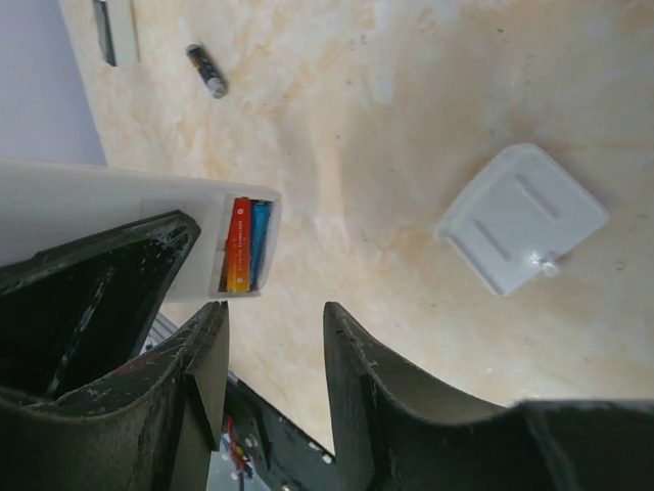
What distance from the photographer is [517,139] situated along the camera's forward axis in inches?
5.76

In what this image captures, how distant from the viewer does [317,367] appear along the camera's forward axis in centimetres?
30.0

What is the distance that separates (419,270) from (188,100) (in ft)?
0.756

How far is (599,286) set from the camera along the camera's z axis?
14.1 cm

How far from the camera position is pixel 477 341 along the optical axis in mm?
185

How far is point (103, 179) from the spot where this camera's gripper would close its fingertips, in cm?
7.7

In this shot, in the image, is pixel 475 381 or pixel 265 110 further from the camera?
pixel 265 110

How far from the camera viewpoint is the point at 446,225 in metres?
0.179

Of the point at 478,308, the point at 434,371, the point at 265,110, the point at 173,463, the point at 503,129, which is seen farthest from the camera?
the point at 265,110

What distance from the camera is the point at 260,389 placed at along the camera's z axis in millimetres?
401

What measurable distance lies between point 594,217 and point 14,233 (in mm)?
184

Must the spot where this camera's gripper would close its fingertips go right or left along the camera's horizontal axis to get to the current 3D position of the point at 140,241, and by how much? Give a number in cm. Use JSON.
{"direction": "left", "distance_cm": 5.1}

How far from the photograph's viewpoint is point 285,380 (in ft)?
1.140

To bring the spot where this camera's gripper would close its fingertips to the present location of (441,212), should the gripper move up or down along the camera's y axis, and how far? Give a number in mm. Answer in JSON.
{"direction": "up", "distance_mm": 34}

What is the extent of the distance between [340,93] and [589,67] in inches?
4.00

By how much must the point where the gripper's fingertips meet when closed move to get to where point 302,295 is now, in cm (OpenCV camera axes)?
(0.2, 1.0, 13.6)

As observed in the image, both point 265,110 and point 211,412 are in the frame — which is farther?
point 265,110

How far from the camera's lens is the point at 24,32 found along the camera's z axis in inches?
22.36

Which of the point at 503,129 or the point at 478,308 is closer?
the point at 503,129

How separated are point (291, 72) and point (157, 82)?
196 millimetres

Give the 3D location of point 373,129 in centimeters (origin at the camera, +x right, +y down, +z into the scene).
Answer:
(1.9, -5.0, 19.2)

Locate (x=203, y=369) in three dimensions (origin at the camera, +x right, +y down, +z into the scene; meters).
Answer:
(-0.027, 0.027, 0.095)

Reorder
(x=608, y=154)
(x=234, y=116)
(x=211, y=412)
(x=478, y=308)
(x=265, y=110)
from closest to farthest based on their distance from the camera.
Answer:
(x=211, y=412), (x=608, y=154), (x=478, y=308), (x=265, y=110), (x=234, y=116)

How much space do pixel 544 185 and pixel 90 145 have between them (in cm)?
66.2

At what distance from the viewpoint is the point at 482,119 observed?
153 mm

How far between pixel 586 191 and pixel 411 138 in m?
0.066

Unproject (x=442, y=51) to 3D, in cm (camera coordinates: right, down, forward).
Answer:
(4.0, -6.7, 15.6)
